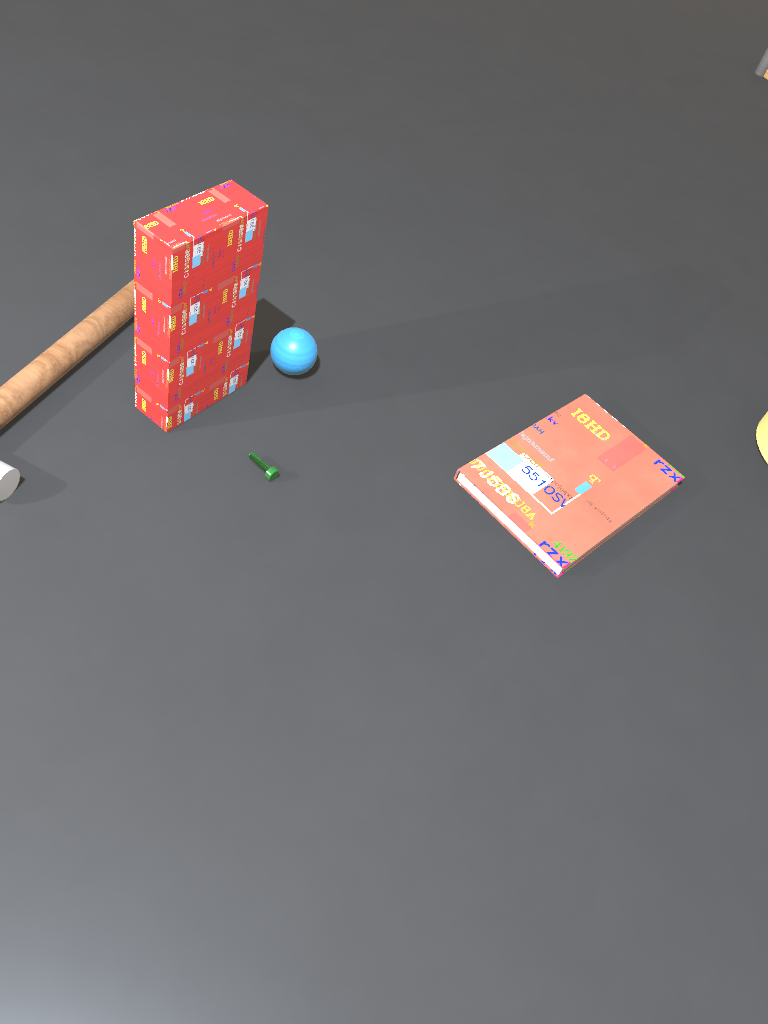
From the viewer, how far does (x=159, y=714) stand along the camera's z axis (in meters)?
0.59

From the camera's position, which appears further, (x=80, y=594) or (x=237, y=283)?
(x=237, y=283)

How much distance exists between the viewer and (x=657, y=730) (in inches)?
26.25

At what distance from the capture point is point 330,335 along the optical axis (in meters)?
0.87

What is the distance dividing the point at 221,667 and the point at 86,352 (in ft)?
1.04

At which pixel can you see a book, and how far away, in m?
[568,482], 0.790 m

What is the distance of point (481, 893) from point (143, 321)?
0.47m

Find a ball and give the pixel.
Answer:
[293,351]

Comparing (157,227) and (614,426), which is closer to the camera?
(157,227)

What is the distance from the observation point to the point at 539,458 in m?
0.80

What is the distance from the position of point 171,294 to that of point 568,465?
14.92 inches

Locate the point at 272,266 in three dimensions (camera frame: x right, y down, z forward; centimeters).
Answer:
(-11.5, -25.3, 91.3)

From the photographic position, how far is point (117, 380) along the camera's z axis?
2.526 ft

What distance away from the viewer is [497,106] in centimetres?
124.1

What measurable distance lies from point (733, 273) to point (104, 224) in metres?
0.74

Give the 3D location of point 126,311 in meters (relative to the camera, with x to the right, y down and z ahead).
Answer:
(-0.232, -0.180, 0.798)

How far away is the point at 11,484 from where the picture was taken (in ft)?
2.19

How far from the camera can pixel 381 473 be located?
76.8cm
